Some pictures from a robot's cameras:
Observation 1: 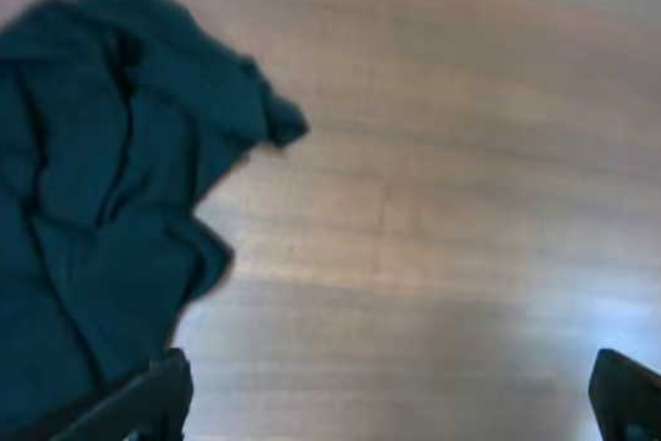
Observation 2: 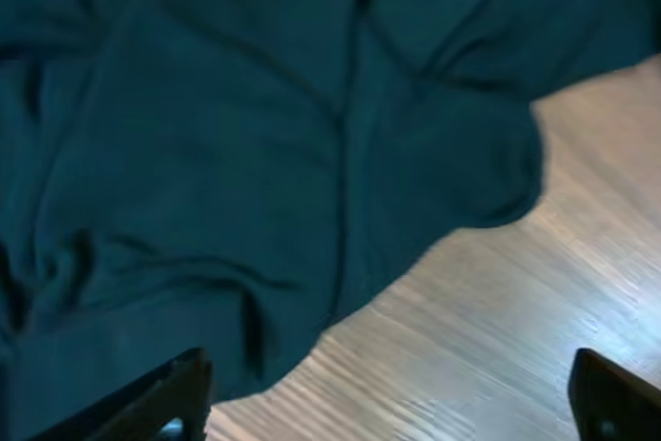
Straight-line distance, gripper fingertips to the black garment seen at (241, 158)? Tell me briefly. I estimate 0.137 m.
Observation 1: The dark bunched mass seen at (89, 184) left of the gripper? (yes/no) Yes
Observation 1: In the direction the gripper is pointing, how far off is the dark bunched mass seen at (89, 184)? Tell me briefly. Approx. 0.215 m.
